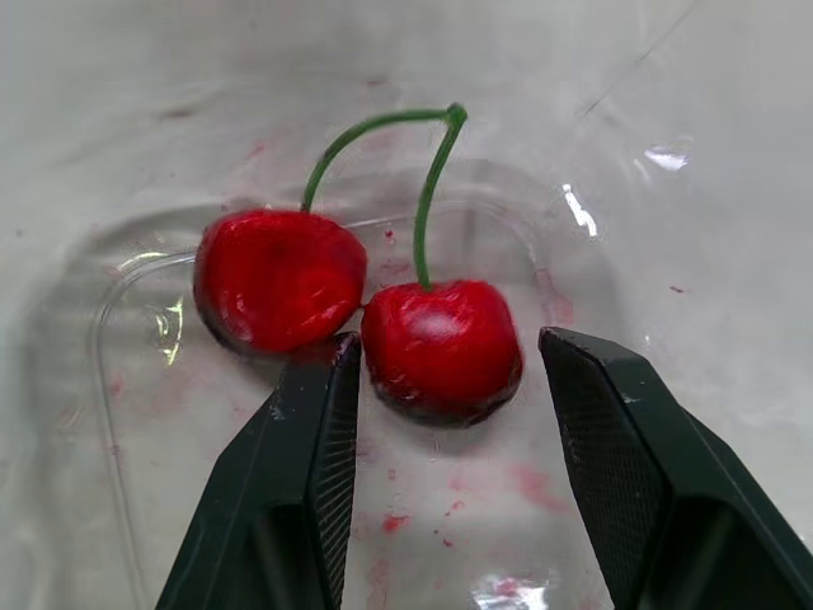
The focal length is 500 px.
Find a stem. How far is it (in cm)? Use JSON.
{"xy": [455, 115], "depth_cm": 11.5}
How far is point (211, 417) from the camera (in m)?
0.102
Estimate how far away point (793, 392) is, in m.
0.109
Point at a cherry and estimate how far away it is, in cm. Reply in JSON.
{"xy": [281, 276], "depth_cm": 9.8}
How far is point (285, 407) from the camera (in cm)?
7.3
